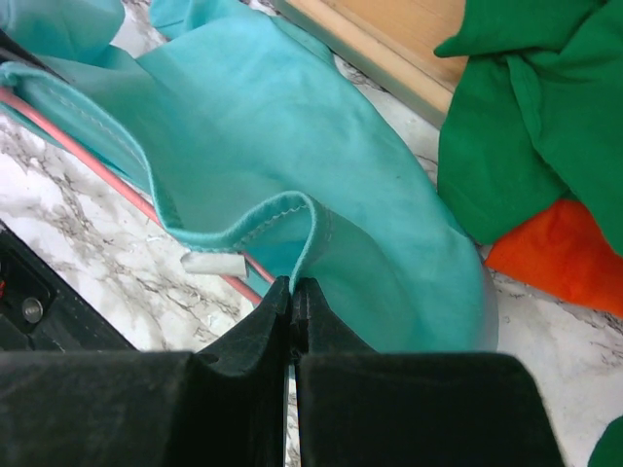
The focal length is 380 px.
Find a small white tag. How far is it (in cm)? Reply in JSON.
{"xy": [196, 262], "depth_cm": 14.4}
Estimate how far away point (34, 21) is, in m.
0.197
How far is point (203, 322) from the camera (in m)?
0.402
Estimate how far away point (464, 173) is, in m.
0.266
